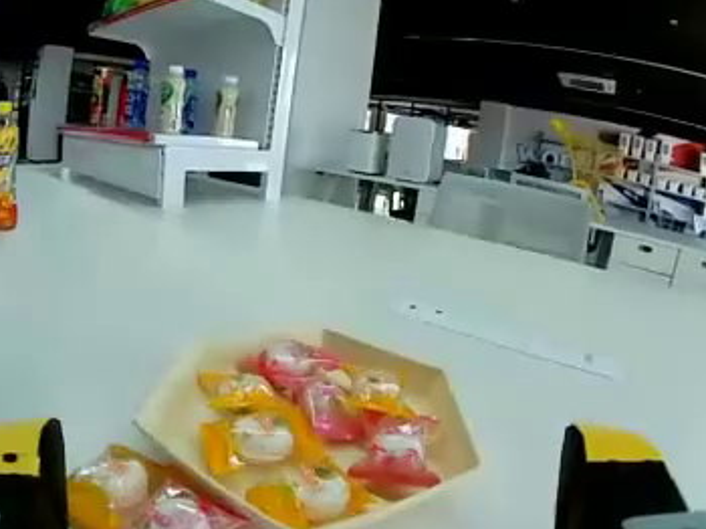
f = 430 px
Q1. Quick one: depth of the bowl @ [452, 435]? Tell me briefly.
A1. I'd say 9.9 in.

Q2. the loose marshmallows @ [140, 523] vs the spot at pixel [281, 160], which is further away
Tell me briefly.
A2. The spot at pixel [281, 160], I'd say.

Q3. how far away is the orange bottle @ [1, 168] from the camera in this shot
Tell me briefly.
A3. Somewhere near 19.7 in.

